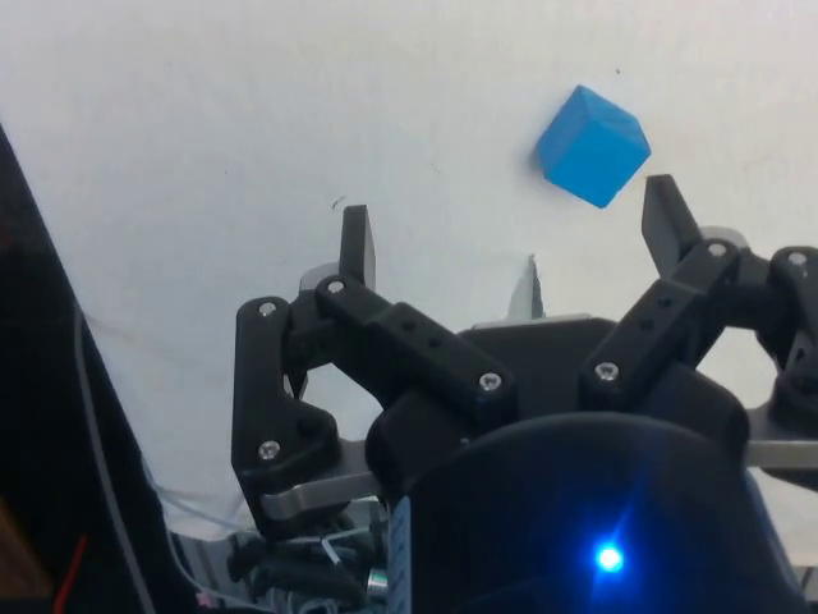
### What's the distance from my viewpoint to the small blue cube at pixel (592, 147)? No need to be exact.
49 centimetres

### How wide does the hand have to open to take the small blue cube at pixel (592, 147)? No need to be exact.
7 centimetres

